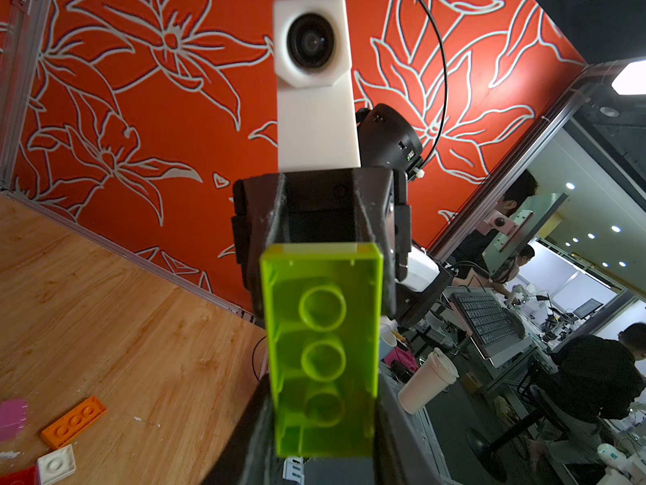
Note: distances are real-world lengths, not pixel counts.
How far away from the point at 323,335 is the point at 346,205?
76mm

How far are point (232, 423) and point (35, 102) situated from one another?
2.550 feet

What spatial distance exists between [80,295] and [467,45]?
3.045ft

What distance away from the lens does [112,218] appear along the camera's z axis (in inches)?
27.86

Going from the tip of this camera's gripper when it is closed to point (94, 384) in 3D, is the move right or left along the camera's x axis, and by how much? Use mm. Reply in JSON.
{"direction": "left", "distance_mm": 366}

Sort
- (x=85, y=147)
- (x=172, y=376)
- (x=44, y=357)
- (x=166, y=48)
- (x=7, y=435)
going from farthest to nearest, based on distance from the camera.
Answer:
(x=85, y=147) > (x=166, y=48) > (x=172, y=376) > (x=44, y=357) > (x=7, y=435)

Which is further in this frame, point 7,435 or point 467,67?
point 467,67

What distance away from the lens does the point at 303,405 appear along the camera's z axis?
0.277ft

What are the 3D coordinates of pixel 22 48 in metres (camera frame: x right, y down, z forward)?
(-0.615, -0.371, 0.544)

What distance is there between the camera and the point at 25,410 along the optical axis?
1.165 ft

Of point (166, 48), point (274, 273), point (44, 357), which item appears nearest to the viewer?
point (274, 273)

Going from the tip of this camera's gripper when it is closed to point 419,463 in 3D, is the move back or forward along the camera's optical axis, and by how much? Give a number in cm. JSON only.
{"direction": "back", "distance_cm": 3.6}

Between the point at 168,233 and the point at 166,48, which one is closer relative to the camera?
the point at 166,48

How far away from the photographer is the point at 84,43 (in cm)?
56.0

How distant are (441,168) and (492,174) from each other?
13.6 cm

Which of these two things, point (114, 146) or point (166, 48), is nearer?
point (166, 48)

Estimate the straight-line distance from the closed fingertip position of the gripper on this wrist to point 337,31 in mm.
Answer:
147

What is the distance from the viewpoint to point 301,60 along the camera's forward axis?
5.35 inches

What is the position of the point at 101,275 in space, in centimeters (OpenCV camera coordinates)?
(-47.7, 6.6, 58.8)

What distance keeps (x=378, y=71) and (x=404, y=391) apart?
83.3 cm

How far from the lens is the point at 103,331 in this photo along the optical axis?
50.7 cm

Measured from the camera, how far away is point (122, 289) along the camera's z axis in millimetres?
592

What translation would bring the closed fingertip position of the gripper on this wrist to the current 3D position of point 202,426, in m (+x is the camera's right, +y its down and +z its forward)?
(-0.212, 0.255, 0.390)

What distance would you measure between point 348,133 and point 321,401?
119mm

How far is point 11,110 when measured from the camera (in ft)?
1.928

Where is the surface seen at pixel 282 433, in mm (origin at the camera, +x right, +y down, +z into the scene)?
(-13, 56, 86)

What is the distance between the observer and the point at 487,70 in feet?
1.954
